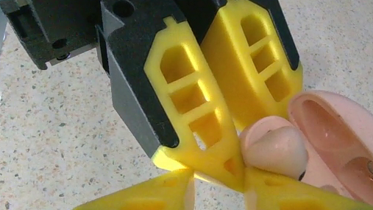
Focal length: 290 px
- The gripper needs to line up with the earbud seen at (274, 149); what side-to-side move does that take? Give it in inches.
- Should be 0.6in to the right.
